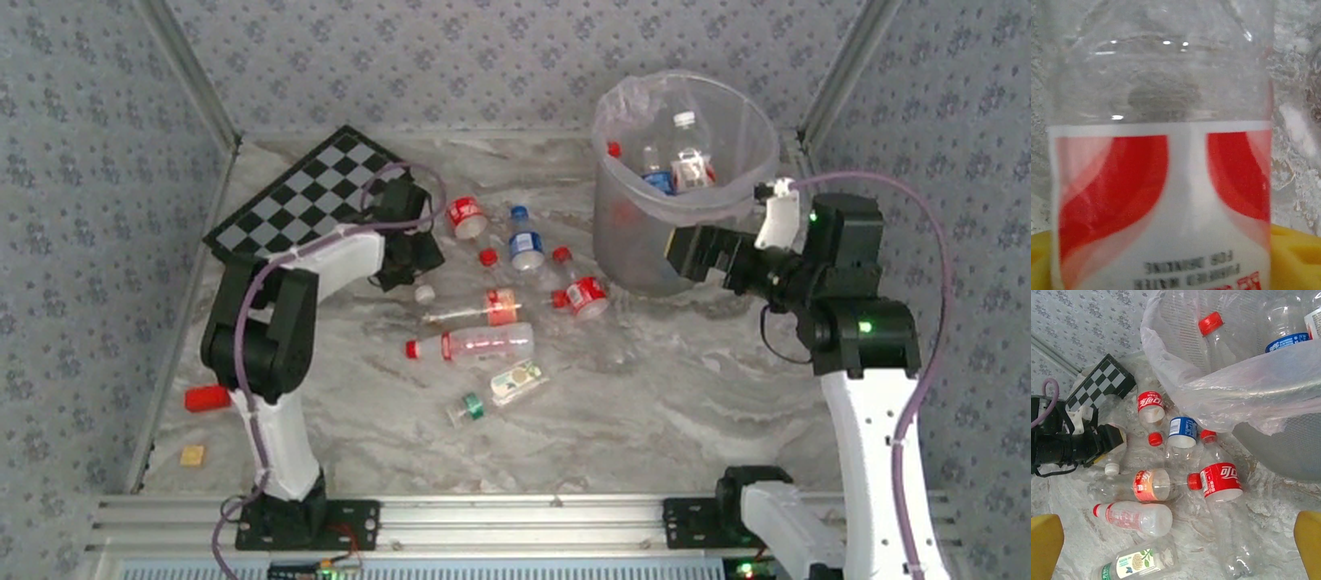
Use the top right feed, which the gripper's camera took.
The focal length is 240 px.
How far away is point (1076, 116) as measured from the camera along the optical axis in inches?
3.96

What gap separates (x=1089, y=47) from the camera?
10.0 cm

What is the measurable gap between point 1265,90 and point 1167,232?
0.096 m

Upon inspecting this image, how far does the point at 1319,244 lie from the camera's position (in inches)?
2.81

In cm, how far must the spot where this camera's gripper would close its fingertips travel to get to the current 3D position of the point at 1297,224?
8.1

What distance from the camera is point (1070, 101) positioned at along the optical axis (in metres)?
0.099

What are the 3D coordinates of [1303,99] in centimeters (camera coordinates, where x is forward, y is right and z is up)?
(12.8, 6.7, 2.4)

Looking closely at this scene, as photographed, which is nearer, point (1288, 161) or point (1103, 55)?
point (1103, 55)

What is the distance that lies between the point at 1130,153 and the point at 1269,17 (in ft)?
0.361

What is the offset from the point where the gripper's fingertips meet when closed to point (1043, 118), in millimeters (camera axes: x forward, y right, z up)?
(4, -52, 47)

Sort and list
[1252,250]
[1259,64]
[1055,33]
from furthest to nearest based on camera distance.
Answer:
[1259,64]
[1055,33]
[1252,250]

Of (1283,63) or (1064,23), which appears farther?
(1283,63)

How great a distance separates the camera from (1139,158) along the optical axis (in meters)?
0.052

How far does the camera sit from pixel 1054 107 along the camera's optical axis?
9.8 cm

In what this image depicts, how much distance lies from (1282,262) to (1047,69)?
0.356 ft

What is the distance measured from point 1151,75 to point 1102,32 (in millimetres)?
28

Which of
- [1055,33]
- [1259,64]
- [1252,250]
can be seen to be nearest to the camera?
[1252,250]

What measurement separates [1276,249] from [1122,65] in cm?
9.0

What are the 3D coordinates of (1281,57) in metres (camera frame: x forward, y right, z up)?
(0.123, 0.053, 0.045)

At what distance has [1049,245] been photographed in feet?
0.224

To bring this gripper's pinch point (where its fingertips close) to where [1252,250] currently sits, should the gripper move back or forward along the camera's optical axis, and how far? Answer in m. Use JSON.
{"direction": "back", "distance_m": 0.033}

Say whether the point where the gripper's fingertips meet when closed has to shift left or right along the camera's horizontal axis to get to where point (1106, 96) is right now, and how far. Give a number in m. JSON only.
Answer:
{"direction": "left", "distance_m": 0.027}

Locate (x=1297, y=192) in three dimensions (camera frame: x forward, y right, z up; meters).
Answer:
(0.131, 0.065, -0.026)

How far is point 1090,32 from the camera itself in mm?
99

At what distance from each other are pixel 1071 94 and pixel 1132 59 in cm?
3.1

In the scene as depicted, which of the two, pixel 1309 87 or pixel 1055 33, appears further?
pixel 1309 87

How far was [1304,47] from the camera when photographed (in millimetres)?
126
